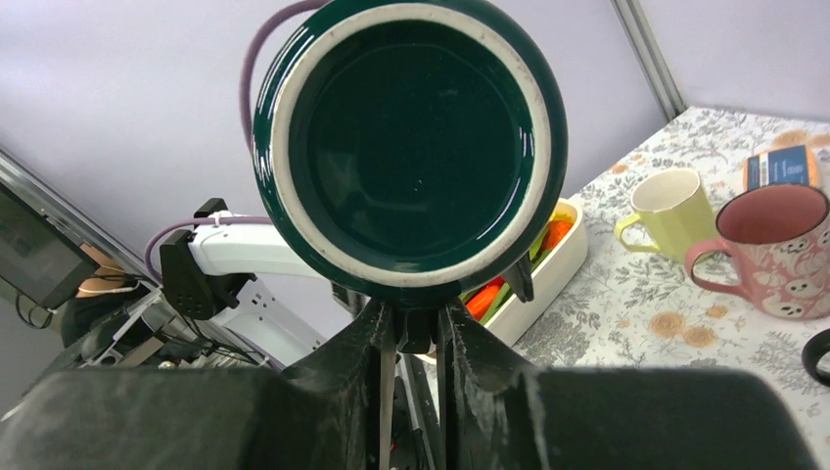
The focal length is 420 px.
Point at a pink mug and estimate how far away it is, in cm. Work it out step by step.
Location: (770, 222)
Opposite edges: (757, 189), (757, 307)
Size in the image = 307 - 189 = 118 px
Real size ≈ 12.6 cm
Depth = focal length × real size / size in the image = 420 × 12.6 / 118 = 44.8 cm
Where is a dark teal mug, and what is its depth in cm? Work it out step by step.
Location: (410, 131)
Opposite edges: (253, 152), (566, 152)
Size in the image = 566 - 253 = 313 px
Real size ≈ 7.8 cm
Depth = focal length × real size / size in the image = 420 × 7.8 / 313 = 10.5 cm
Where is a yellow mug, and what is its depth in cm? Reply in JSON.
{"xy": [669, 201], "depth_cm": 55.1}
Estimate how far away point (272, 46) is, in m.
0.701
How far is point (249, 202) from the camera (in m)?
0.810
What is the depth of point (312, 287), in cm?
90.9
